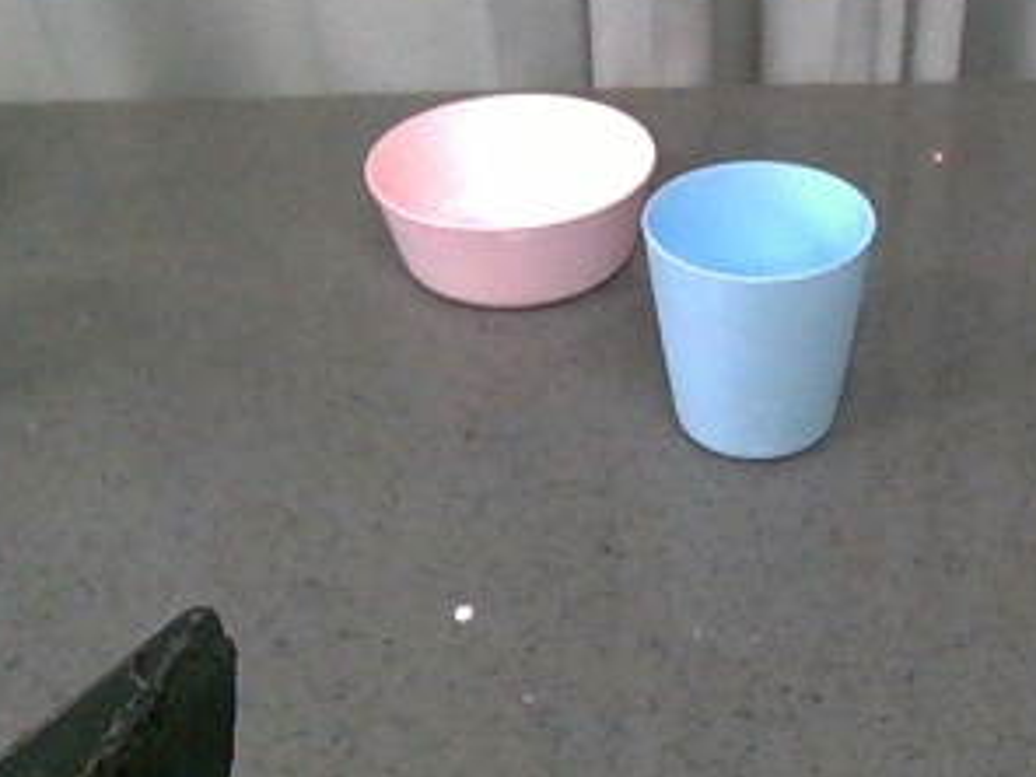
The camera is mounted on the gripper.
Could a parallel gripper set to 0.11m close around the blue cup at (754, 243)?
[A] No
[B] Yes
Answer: [B] Yes
